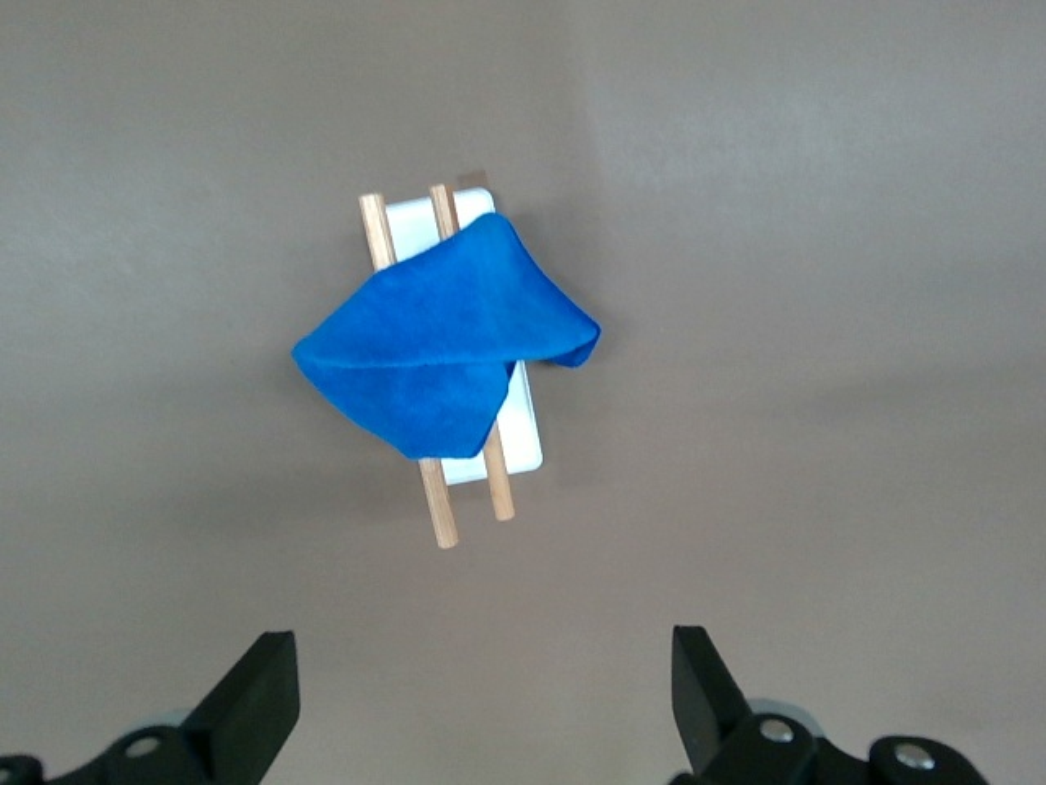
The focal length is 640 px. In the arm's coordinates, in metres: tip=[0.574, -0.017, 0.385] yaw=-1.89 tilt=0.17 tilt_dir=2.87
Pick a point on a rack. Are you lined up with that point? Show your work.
Rack: at (437, 499)
Going straight down, the gripper lands at: (508, 382)
Gap right in the picture ~ -0.051 m
Gap up in the picture ~ -0.075 m
Picture right, in the arm's axes = (cos(yaw), sin(yaw)) = (cos(-1.89), sin(-1.89)) = (-0.314, -0.949)
Picture up, in the arm's axes = (-sin(yaw), cos(yaw)) = (0.949, -0.314)
Move = gap right * picture right + gap up * picture up = -0.051 * (-0.314, -0.949) + (-0.075) * (0.949, -0.314) = (-0.055, 0.072) m
New position = tip + move = (0.574, -0.017) + (-0.055, 0.072) = (0.519, 0.055) m
Distance to move = sqrt((-0.055)**2 + 0.072**2) = 0.091 m
Lined up (within 0.02 m)? 0.091 >= 0.02, so no
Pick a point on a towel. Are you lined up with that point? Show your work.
Towel: at (440, 344)
Going straight down, the gripper lands at: (508, 382)
Gap right in the picture ~ -0.043 m
Gap up in the picture ~ 0.033 m
Picture right, in the arm's axes = (cos(yaw), sin(yaw)) = (cos(-1.89), sin(-1.89)) = (-0.314, -0.949)
Picture up, in the arm's axes = (-sin(yaw), cos(yaw)) = (0.949, -0.314)
Move = gap right * picture right + gap up * picture up = -0.043 * (-0.314, -0.949) + 0.033 * (0.949, -0.314) = (0.045, 0.030) m
New position = tip + move = (0.574, -0.017) + (0.045, 0.030) = (0.619, 0.013) m
Distance to move = sqrt(0.045**2 + 0.030**2) = 0.054 m
Lined up (within 0.02 m)? 0.054 >= 0.02, so no
